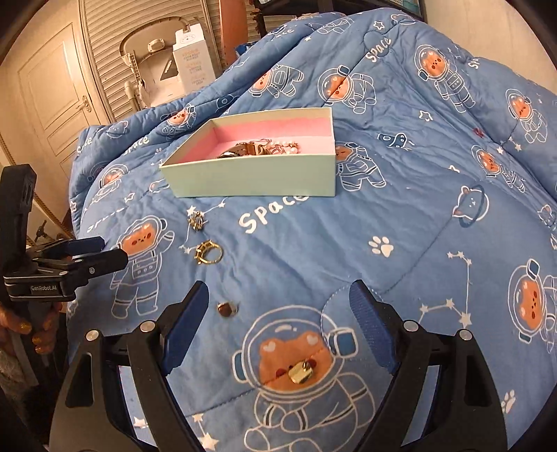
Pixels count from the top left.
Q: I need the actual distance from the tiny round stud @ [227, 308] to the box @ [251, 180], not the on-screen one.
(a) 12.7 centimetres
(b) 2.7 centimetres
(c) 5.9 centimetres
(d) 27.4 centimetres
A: (a) 12.7 centimetres
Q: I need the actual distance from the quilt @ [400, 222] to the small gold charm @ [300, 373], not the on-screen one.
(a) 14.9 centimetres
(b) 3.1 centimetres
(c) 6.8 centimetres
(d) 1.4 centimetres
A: (a) 14.9 centimetres
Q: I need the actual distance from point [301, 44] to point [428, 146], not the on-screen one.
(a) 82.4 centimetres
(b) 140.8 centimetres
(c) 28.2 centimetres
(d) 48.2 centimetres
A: (c) 28.2 centimetres
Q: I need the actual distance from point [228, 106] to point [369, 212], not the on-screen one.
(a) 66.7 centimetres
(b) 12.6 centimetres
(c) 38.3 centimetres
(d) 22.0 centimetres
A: (c) 38.3 centimetres
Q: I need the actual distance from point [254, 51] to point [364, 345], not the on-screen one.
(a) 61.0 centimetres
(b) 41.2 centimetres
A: (a) 61.0 centimetres
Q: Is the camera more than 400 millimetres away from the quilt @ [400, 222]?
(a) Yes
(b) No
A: (b) No
